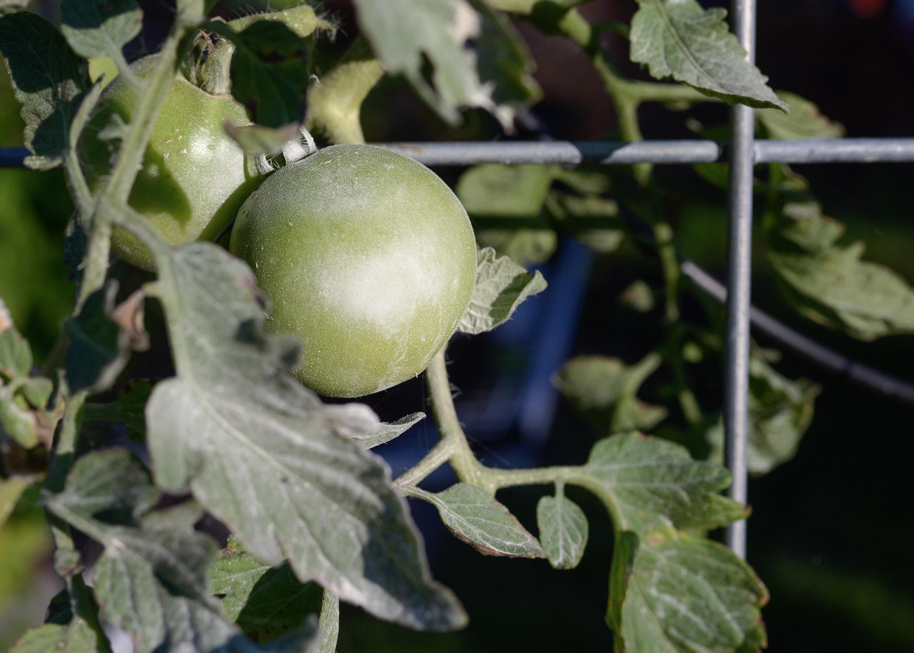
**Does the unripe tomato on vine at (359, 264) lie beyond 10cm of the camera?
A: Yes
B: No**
A

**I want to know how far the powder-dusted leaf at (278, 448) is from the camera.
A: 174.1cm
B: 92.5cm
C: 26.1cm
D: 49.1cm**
C

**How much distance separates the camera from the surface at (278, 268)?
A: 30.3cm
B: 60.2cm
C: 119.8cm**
A

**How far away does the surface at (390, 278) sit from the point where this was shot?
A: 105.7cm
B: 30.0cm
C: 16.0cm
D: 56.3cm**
B

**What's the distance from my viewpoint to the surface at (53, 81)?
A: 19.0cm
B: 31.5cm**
B

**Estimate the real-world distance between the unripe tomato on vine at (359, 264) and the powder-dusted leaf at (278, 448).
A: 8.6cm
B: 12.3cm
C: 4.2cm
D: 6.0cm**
D

